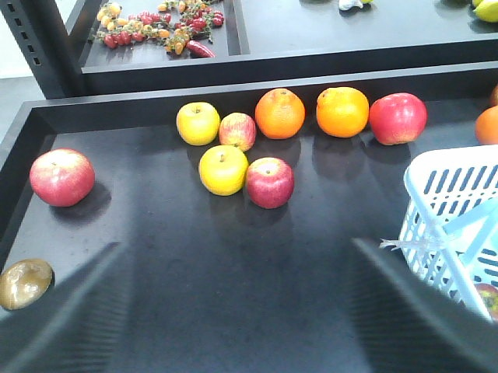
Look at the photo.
Q: Depth of the white basket from the viewer?
A. 0.38 meters
B. 0.18 meters
C. 0.81 meters
A: A
Q: By how much, and which way, is the white basket off to the side of the gripper?
A. 0.21 meters left
B. 0.21 meters right
A: B
